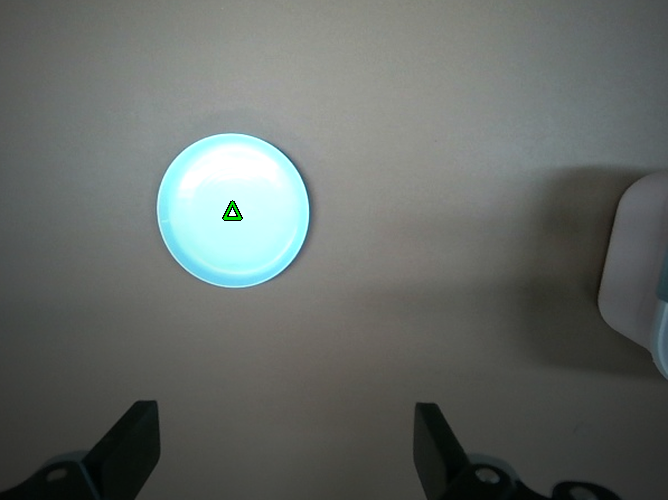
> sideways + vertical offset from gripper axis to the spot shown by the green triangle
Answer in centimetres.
8.9 left / 9.4 up
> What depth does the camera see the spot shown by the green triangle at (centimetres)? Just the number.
53.4
